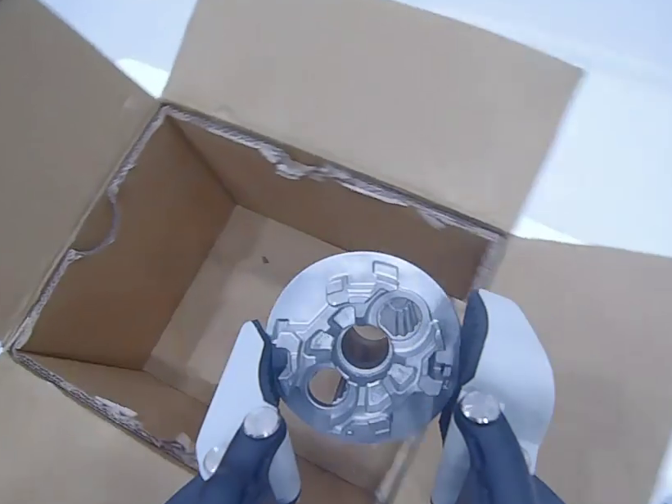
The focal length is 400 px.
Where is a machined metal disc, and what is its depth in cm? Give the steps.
Position in the image: (359, 398)
Opposite edges: (363, 251), (363, 443)
Apparent size = 443 - 251 = 192 px
Real size ≈ 5.6 cm
Depth = focal length × real size / apparent size = 400 × 5.6 / 192 = 11.7 cm
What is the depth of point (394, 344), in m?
0.113
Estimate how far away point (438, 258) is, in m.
0.328
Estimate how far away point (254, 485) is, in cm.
7.6
